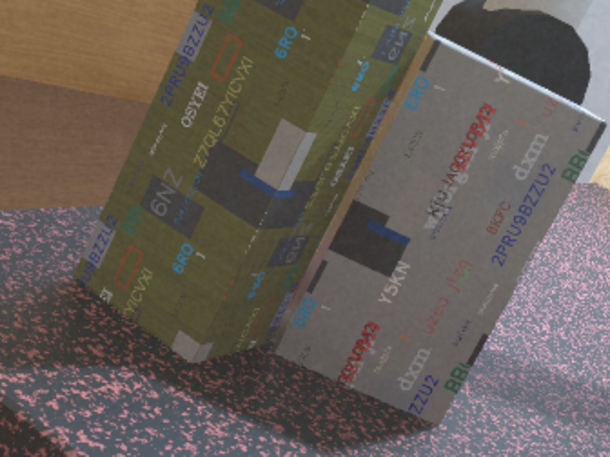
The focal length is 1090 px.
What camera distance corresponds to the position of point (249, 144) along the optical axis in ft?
1.560

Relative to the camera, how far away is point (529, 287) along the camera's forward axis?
0.960 meters

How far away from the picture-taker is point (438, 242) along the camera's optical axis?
532mm

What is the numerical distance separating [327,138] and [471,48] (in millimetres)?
199

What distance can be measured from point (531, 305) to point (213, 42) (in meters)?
0.498

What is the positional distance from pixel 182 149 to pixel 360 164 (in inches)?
4.10

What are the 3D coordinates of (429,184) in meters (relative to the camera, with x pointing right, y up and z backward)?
(0.060, 0.021, -0.524)

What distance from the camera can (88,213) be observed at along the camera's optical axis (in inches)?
24.14

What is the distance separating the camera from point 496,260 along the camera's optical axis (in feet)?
1.756

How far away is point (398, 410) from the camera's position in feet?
1.824

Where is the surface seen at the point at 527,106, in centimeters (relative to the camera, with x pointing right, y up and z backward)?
(10.5, 5.8, -51.4)

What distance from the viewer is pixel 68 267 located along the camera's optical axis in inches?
20.86

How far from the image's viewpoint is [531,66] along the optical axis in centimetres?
64.9
